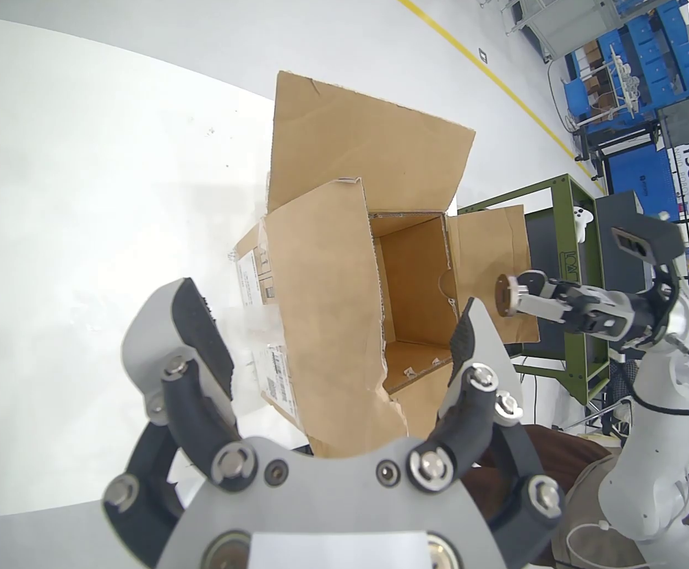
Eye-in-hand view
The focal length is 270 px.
Tell me the distance between pixel (x=207, y=378) and pixel (x=227, y=62).
1. 143.1 cm
2. 101.3 cm
3. 202.1 cm
4. 285.5 cm
-> 1.
Estimate the distance between the camera and pixel (x=60, y=157).
1. 16.3 cm
2. 9.5 cm
3. 48.4 cm
4. 28.1 cm
-> 4.
which is deeper pixel (x=227, y=62) or pixel (x=408, y=315)
1. pixel (x=408, y=315)
2. pixel (x=227, y=62)
-> 2.
